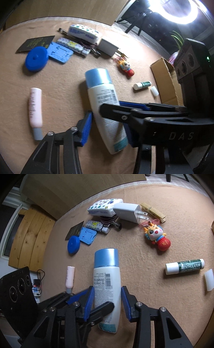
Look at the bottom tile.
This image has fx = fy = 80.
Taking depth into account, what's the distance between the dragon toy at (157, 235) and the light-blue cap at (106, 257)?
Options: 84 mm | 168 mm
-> 84 mm
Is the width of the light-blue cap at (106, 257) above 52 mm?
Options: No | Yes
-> No
